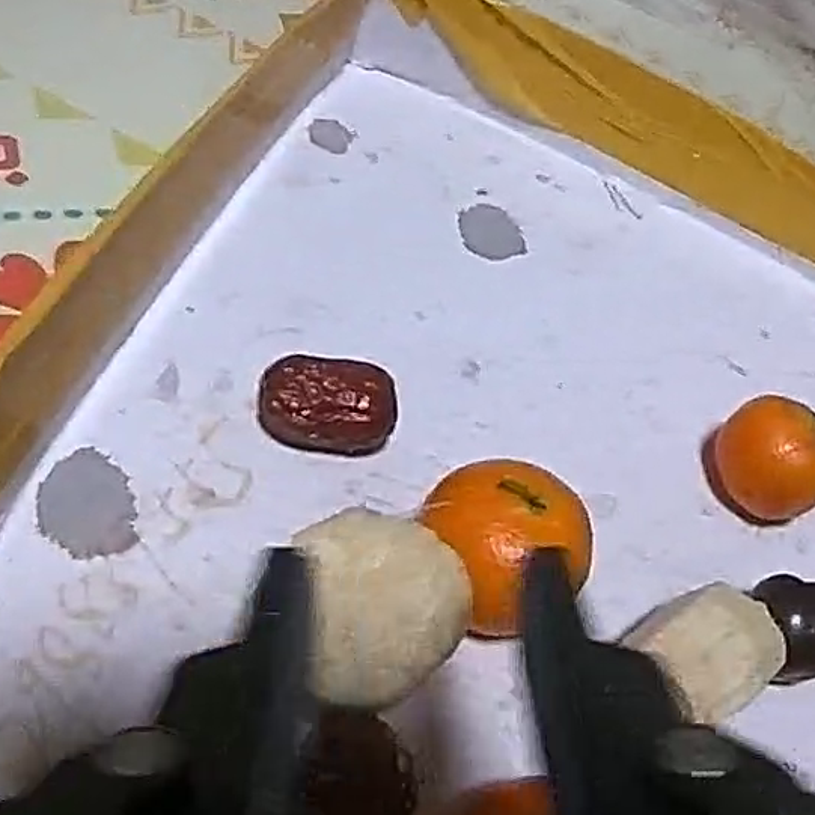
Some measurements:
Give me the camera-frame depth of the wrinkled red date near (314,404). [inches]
Around 7.8 inches.

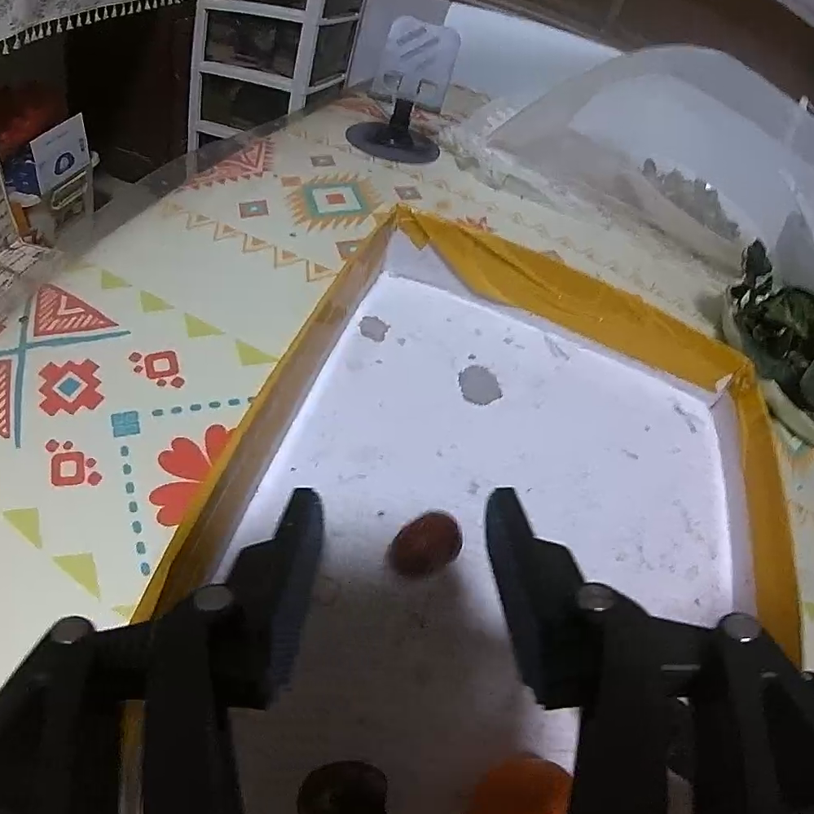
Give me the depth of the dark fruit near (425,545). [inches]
Around 6.1 inches.

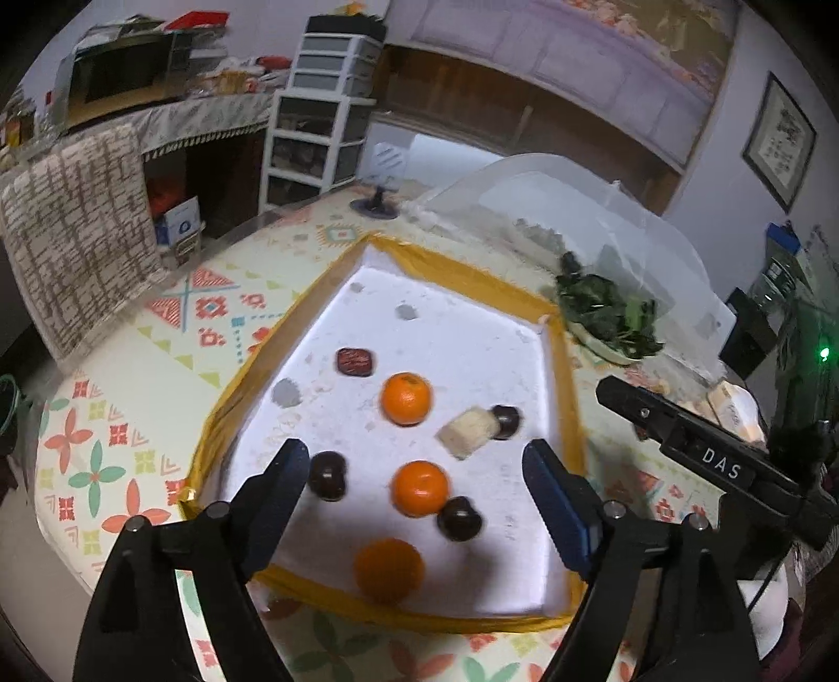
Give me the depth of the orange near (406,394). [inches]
Around 8.4 inches.

